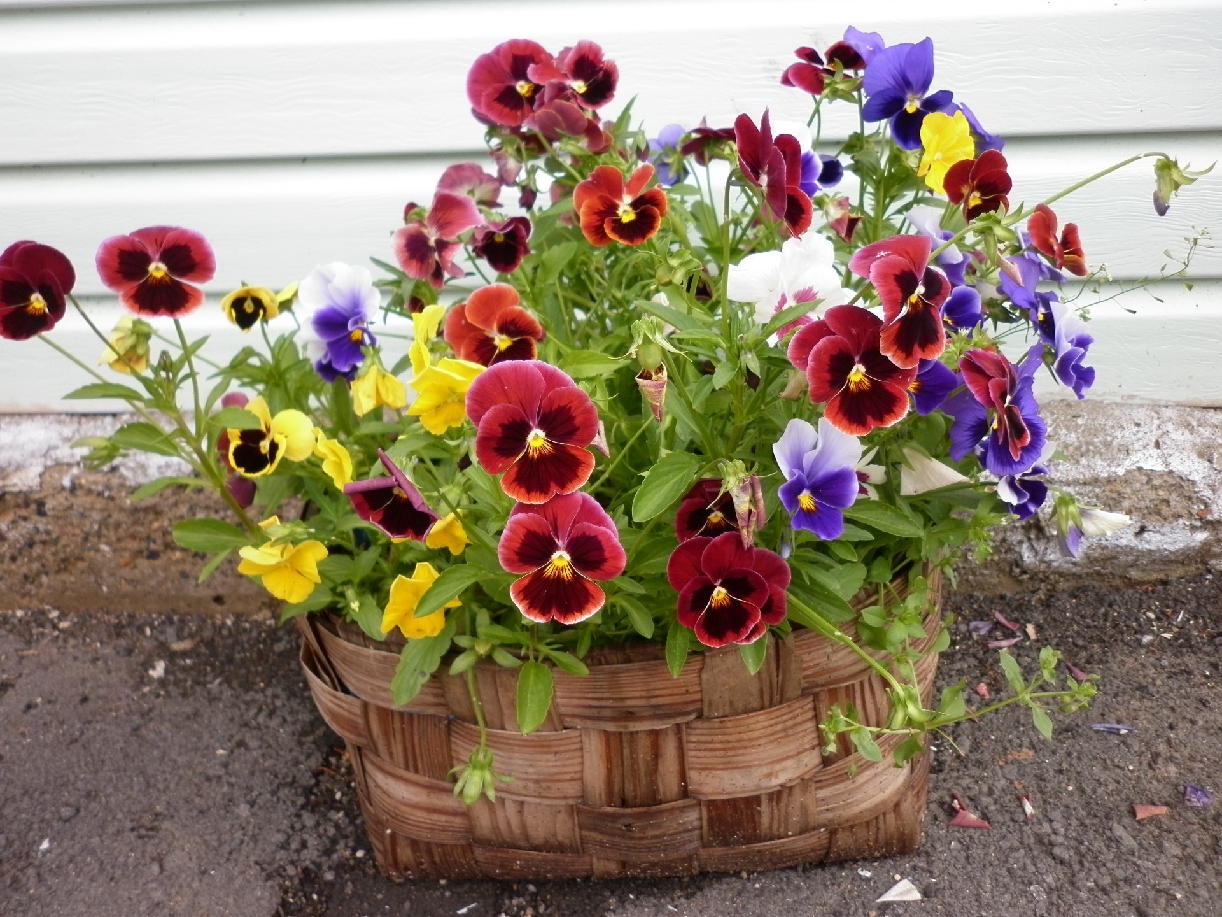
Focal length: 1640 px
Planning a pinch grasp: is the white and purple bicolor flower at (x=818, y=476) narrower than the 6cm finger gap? Yes.
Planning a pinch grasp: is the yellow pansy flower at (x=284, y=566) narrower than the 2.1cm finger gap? No.
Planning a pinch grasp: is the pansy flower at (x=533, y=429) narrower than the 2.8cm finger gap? No.
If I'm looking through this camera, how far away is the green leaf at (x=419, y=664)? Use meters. 0.819m.
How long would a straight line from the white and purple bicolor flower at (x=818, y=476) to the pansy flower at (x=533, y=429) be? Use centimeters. 13.9cm.
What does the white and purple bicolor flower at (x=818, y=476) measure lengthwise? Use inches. 2.1in.
